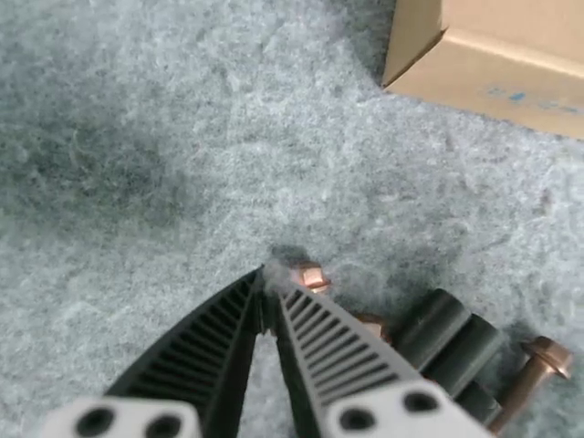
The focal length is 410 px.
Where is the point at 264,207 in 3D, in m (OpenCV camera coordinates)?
(-0.011, -0.005, 0.168)

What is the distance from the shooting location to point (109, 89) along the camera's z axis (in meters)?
0.162

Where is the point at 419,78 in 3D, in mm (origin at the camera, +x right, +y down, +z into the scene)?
(49, -54, 158)

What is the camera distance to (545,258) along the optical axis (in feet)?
0.602

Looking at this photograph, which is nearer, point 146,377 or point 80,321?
point 146,377

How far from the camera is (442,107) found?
0.181 metres

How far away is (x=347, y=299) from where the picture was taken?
17.1cm

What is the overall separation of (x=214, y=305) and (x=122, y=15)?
12.7cm

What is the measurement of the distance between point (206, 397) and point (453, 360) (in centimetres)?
11.9

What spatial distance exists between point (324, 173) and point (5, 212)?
0.123 metres

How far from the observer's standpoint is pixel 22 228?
6.12 inches

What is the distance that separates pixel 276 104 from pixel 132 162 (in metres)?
0.062

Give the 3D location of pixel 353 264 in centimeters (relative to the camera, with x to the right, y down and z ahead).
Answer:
(2.6, 1.9, 17.2)

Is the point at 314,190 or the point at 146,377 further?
the point at 314,190

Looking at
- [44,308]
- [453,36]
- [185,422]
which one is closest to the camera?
[185,422]

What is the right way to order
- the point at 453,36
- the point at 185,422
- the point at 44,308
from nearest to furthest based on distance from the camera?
1. the point at 185,422
2. the point at 453,36
3. the point at 44,308

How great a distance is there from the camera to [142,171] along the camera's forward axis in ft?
0.532

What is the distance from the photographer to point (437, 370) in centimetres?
16.4

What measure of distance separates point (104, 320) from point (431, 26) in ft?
0.513

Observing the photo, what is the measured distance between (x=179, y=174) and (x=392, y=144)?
90 millimetres

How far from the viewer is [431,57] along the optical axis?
0.459ft

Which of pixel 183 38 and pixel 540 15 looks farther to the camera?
pixel 183 38

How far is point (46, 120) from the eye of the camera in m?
0.158
